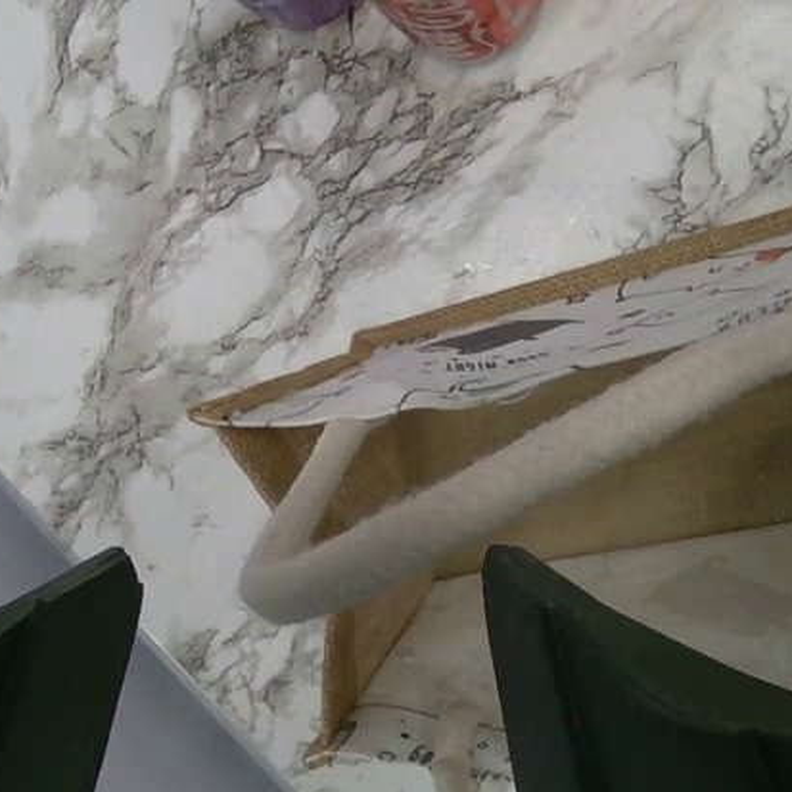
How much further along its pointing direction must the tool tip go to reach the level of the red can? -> roughly 0.213m
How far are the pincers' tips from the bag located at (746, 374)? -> roughly 0.084m
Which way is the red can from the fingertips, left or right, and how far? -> 0.051m right
